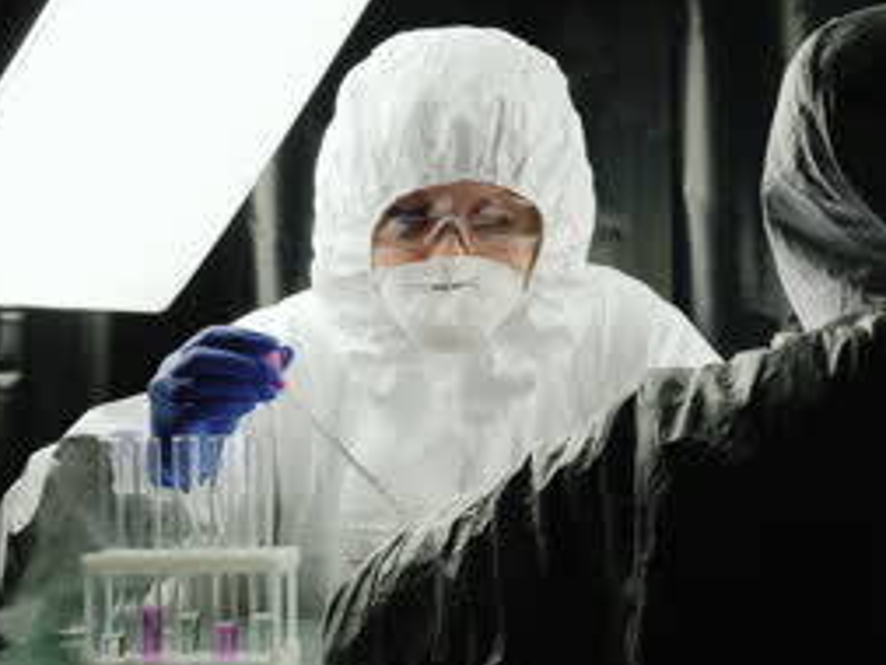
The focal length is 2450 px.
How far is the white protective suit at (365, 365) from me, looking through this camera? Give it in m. 2.29 metres
